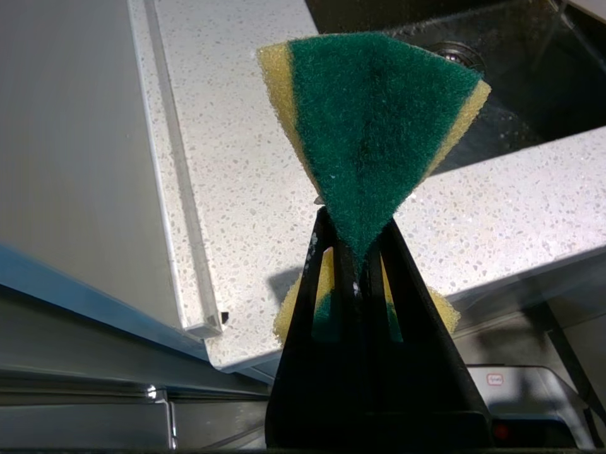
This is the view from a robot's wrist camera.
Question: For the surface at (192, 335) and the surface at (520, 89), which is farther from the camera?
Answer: the surface at (520, 89)

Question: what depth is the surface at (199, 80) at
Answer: 15.9 in

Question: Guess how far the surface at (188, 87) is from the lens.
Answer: 15.8 in

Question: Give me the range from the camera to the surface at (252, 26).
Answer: 17.1 in

